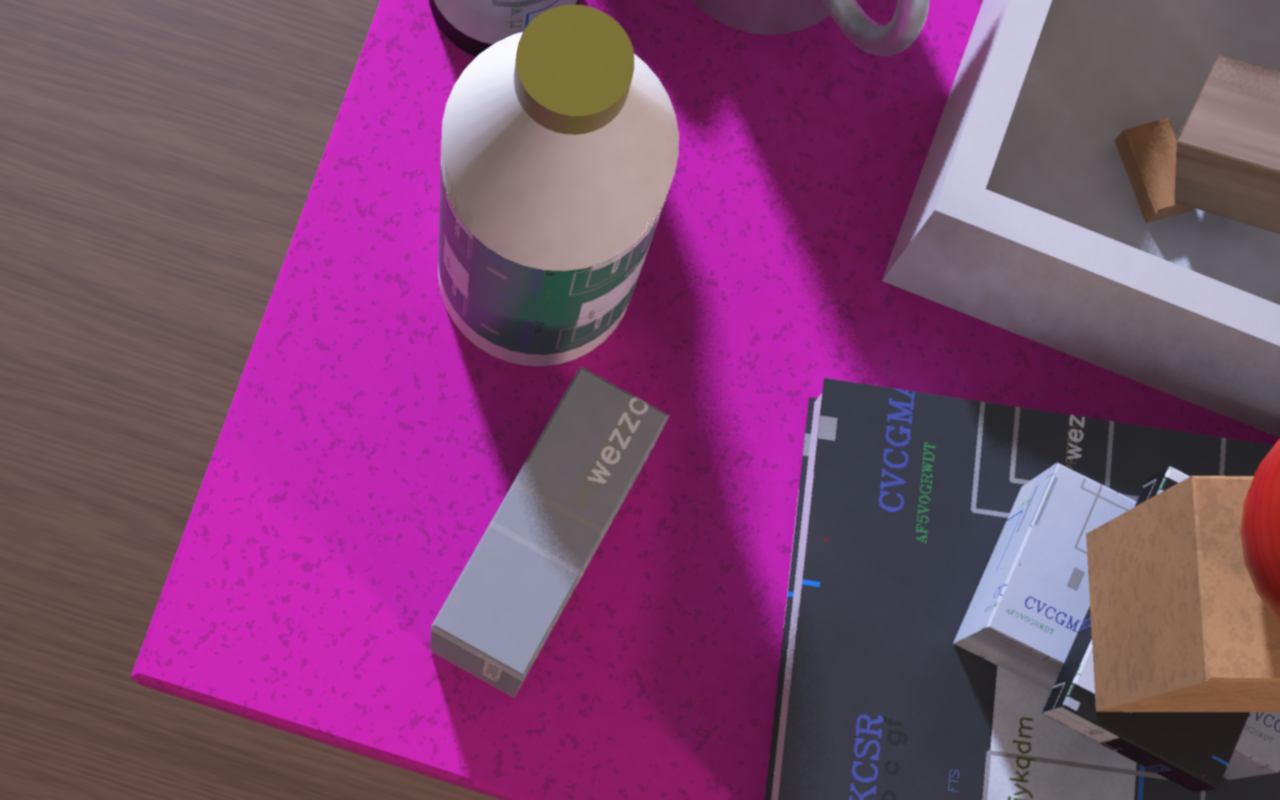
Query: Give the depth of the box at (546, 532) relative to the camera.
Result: 60.8 cm
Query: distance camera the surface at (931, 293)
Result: 69.9 cm
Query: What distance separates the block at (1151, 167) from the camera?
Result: 70.9 cm
